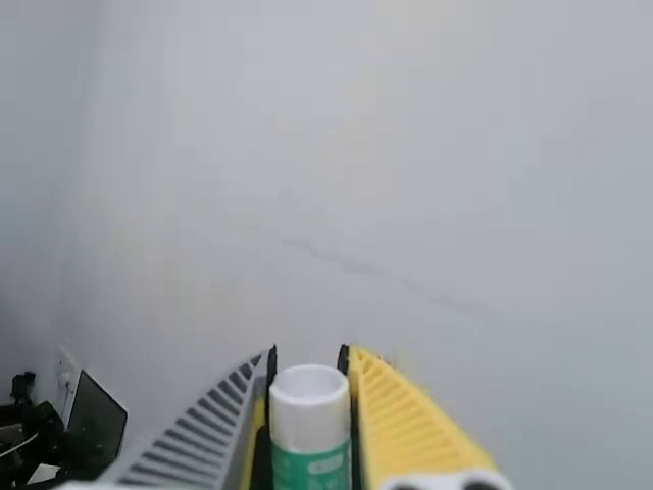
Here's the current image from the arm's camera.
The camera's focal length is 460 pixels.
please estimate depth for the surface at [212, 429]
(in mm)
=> about 110 millimeters
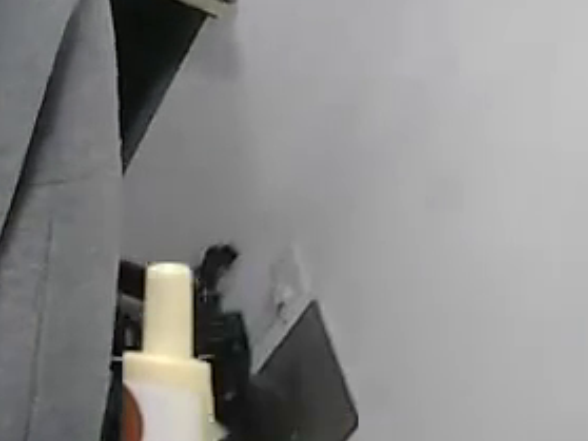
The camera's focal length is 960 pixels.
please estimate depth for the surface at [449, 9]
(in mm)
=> about 1465 millimeters
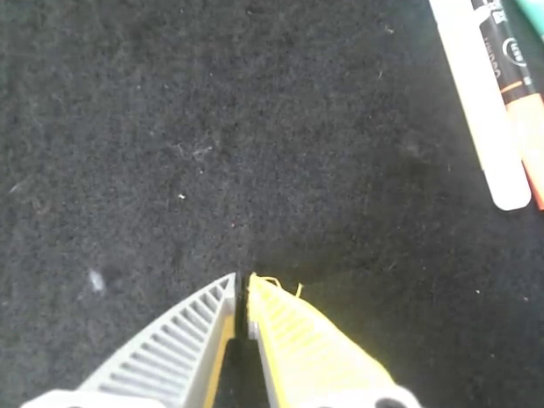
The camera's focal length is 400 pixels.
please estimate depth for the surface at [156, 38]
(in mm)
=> about 151 millimeters
